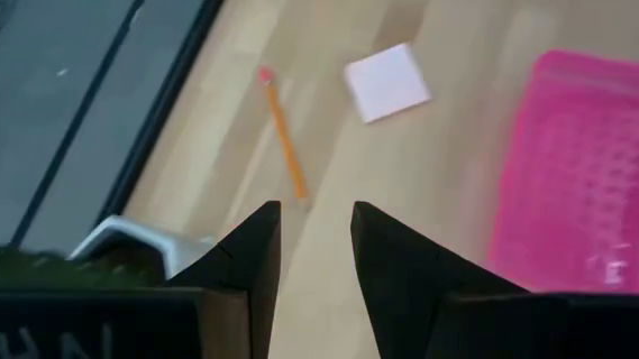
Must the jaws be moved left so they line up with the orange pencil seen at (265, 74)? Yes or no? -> Yes.
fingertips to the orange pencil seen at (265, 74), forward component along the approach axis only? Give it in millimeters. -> 395 mm.
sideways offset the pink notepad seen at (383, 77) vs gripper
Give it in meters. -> 0.105 m right.
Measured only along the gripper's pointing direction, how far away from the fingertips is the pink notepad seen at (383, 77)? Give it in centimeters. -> 33.2 cm.
